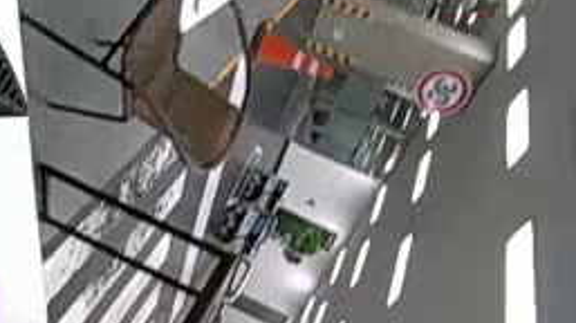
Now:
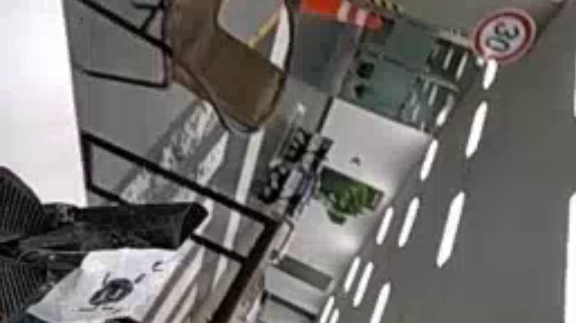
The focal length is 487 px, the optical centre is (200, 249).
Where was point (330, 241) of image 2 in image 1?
[286, 280]
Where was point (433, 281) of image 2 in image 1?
[383, 320]
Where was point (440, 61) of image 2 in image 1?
[387, 112]
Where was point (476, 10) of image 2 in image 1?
[419, 66]
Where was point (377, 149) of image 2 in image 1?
[330, 192]
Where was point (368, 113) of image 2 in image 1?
[322, 158]
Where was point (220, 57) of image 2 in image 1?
[180, 94]
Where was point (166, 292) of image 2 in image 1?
out of view
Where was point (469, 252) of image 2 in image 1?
[416, 292]
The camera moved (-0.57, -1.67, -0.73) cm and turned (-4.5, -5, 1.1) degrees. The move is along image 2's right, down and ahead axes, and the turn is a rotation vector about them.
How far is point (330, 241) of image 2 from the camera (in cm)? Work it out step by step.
In image 1: (286, 280)
Lens distortion: small
With the camera's turn undone = (286, 280) rotated by (4.5, 5, -1.1) degrees = (331, 240)
Disparity in x = 331 − 330 = 1 px, too small to triangulate
Estimated depth ≈ 1054.3 cm
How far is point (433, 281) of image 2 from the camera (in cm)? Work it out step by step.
In image 1: (383, 320)
Lens distortion: small
With the camera's turn undone = (383, 320) rotated by (4.5, 5, -1.1) degrees = (433, 279)
Disparity in y = 279 − 281 = -2 px, too small to triangulate
Estimated depth ≈ 603.0 cm
